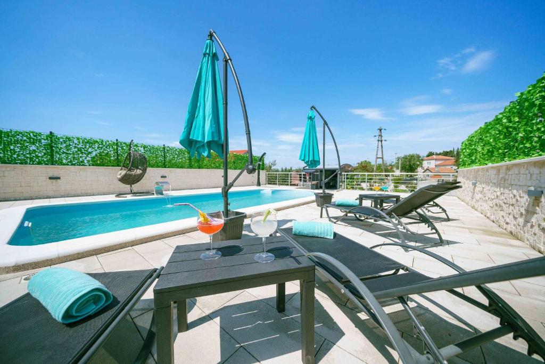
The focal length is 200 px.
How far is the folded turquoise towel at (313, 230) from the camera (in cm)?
195.7
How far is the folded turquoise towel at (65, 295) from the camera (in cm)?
89.3
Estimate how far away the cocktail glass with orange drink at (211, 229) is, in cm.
121.6
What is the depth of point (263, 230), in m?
1.252
